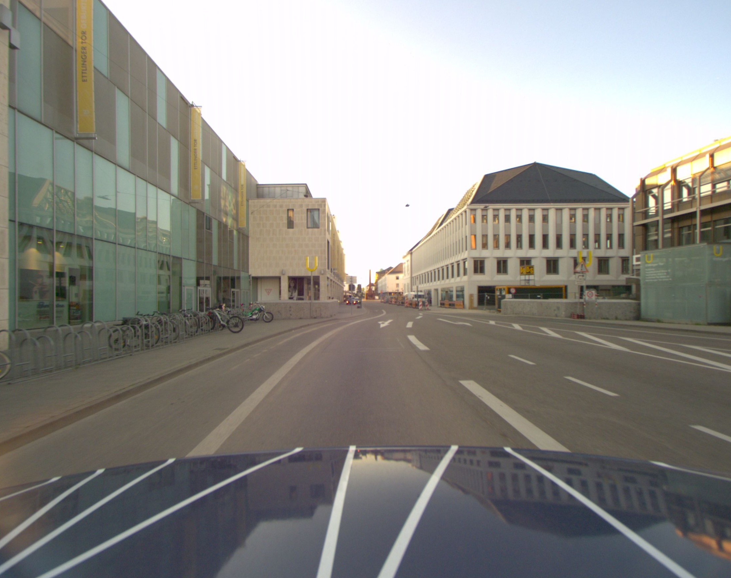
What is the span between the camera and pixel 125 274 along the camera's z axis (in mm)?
17222

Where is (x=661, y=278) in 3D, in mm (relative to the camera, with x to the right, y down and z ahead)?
(16642, -562, 17786)

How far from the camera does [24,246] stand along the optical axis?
1248 centimetres

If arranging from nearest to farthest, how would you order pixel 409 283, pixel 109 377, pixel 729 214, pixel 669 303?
pixel 109 377 → pixel 669 303 → pixel 729 214 → pixel 409 283

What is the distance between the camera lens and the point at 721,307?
1562cm

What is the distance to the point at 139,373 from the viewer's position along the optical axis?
6325mm

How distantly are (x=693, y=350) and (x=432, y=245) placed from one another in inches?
1984

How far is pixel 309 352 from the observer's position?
8.96m

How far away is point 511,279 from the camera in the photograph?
38756 mm

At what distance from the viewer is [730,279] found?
51.5 feet

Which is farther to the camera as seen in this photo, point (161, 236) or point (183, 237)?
point (183, 237)

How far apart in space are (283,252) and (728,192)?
3960 cm

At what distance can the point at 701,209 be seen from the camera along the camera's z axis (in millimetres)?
23850

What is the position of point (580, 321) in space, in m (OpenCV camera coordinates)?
(12.00, 1.83, 17.42)

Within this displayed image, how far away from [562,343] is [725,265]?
13388 millimetres

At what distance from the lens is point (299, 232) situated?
37962mm

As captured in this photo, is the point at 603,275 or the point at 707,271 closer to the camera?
the point at 707,271

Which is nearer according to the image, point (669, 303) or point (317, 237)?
point (669, 303)

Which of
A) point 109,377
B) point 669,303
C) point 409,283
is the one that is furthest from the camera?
point 409,283

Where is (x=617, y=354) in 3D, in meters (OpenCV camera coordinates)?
(6.35, 1.66, 7.87)

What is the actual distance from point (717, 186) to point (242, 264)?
4550cm

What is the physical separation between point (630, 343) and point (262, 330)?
14252 millimetres

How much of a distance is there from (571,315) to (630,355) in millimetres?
12884
